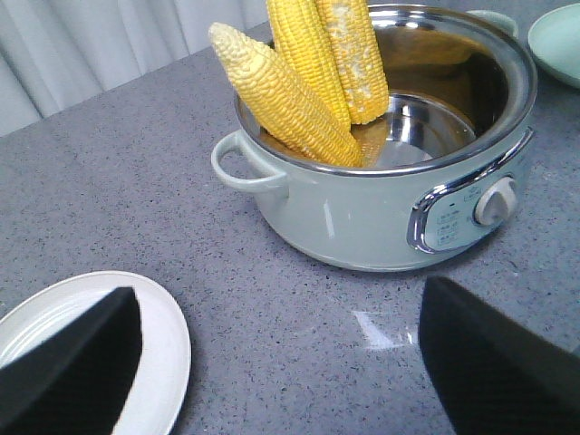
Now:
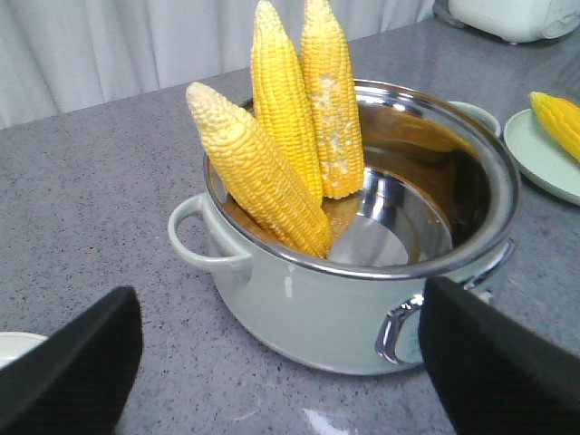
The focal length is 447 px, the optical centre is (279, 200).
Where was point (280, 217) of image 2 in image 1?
[309, 139]
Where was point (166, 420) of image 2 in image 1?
[235, 326]
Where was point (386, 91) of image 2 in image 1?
[398, 12]
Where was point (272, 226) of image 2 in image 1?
[303, 149]
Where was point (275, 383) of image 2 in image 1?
[325, 289]
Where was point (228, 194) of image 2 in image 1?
[260, 126]
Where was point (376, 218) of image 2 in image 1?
[406, 140]
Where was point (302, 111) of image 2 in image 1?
[319, 42]
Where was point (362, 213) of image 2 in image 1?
[391, 138]
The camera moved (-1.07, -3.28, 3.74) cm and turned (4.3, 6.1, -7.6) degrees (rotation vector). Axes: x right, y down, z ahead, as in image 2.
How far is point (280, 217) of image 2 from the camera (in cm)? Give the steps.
In image 1: (309, 139)
Lens distortion: small
Corrected for the turn = (309, 139) rotated by (-4.3, -6.1, 7.6) degrees = (267, 174)
Shift in y = 174 - 217 = -43 px
Pixels from centre = 174 - 200 = -26 px
Depth = (focal length × move down - pixels from centre × move ahead) / shift = (447 × (-3.28) - (-26) × 3.74) / (-43) = (-1466.16 - (-97.24)) / (-43) = -1368.92 / (-43) = 31.8 cm
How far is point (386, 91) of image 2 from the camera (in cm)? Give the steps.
In image 1: (398, 12)
Lens distortion: small
Corrected for the turn = (398, 12) rotated by (-4.3, -6.1, 7.6) degrees = (366, 68)
Shift in y = 68 - 91 = -23 px
Pixels from centre = 68 - 200 = -132 px
Depth = (focal length × move down - pixels from centre × move ahead) / shift = (447 × (-3.28) - (-132) × 3.74) / (-23) = (-1466.16 - (-493.68)) / (-23) = -972.48 / (-23) = 42.3 cm
